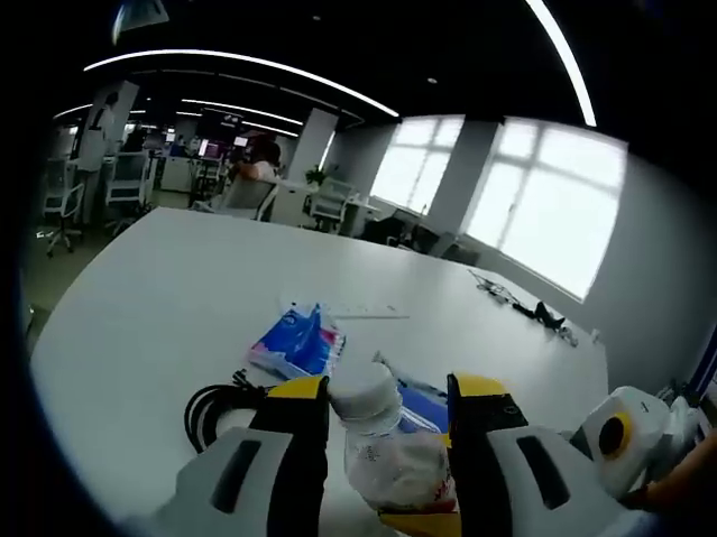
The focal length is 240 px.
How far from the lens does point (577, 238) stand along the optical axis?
1537 mm

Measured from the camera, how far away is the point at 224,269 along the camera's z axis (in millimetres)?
444

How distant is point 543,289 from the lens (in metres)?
1.784

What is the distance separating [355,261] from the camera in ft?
2.517

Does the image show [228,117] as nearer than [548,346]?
No

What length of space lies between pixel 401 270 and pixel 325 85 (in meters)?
4.956

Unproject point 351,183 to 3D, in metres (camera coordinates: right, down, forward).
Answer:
(-0.178, -1.962, 5.247)

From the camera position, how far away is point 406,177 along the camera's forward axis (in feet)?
12.421

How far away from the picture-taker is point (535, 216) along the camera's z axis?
1.955 meters

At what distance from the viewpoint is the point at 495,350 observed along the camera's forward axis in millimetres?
487

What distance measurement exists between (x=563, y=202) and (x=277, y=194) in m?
3.297

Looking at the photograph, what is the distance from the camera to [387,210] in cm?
398.6

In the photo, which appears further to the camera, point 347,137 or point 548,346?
point 347,137

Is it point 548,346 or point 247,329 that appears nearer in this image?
point 247,329

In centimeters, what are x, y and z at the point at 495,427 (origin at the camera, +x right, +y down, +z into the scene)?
(4.2, 5.0, 5.3)

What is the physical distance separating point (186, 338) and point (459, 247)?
92.40 inches

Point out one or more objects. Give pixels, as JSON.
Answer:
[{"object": "coiled black cable", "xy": [212, 404]}]

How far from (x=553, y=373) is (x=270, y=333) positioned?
27.20 inches
